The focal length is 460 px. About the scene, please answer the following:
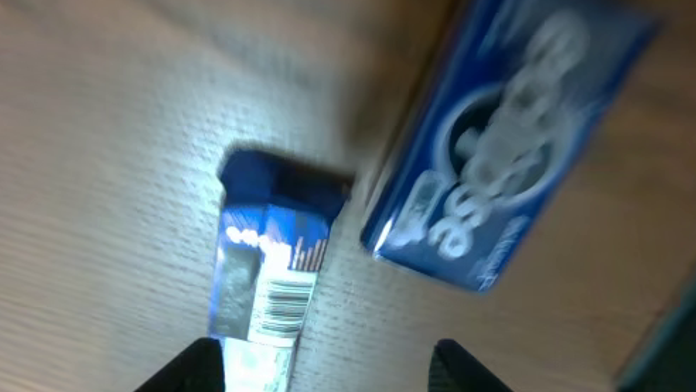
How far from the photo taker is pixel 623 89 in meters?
0.123

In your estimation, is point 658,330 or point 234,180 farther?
point 658,330

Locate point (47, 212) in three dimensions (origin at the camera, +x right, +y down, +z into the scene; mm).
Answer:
(-106, 6, 155)

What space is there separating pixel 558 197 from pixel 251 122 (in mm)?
93

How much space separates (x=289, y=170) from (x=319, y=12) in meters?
0.046

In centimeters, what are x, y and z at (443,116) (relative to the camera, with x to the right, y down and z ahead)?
(2.2, -1.8, 10.7)

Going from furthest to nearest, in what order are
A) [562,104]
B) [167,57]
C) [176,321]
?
[176,321] → [167,57] → [562,104]

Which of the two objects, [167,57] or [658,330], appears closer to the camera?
[167,57]

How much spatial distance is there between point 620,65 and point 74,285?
0.187m

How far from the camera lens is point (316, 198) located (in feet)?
0.437

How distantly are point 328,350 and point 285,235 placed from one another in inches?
2.56

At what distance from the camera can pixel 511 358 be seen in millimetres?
167

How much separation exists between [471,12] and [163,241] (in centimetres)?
12.0

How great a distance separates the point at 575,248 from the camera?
0.476 ft

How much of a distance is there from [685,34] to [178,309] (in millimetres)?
176

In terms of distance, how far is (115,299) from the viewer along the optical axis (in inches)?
6.69

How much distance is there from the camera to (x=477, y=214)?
116 millimetres

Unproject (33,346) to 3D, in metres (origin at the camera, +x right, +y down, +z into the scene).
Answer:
(-0.134, 0.064, 0.186)

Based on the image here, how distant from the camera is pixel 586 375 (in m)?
0.168

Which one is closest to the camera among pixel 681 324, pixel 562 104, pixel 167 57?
pixel 562 104

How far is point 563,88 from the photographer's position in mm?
102

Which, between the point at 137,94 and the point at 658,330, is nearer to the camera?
the point at 137,94

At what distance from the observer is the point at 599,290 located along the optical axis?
0.497ft
